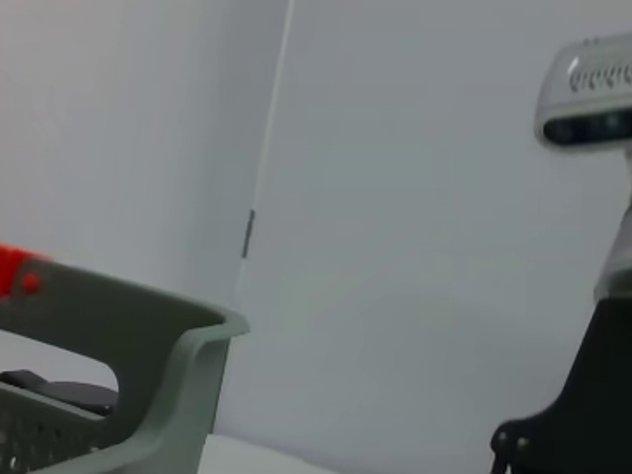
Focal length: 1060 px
### The bin seen at 7,462 or the point at 154,126: which one is nearer the camera?
The nearer to the camera, of the bin seen at 7,462 and the point at 154,126, is the bin seen at 7,462.

### How far does the camera sit from the point at 436,9? Measure in centimeters.
The distance between the lens and the point at 436,9 is 89.6 cm.

### Distance from camera to the point at 404,147 minus distance to the point at 63,234: what is it? Measure in centimeters.
The point at 404,147 is farther from the camera than the point at 63,234 by 19.6 cm.

